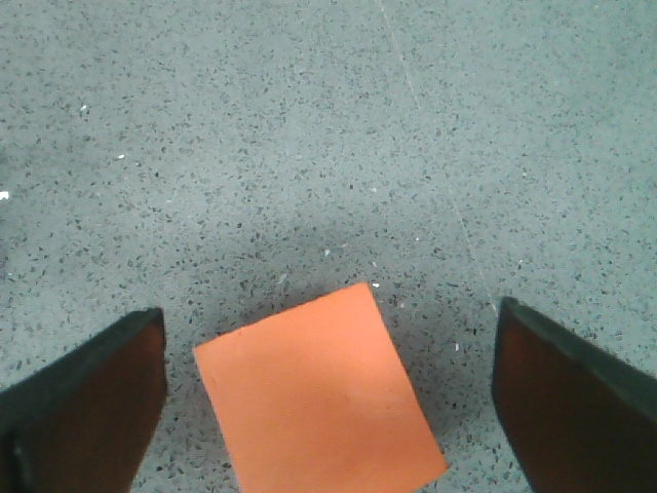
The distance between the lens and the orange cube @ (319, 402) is 0.15 m.
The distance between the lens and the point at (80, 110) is 0.25 m.
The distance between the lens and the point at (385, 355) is 0.16 m.
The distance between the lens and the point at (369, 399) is 0.15 m.
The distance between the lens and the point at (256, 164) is 0.25 m.
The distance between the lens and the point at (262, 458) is 0.14 m.
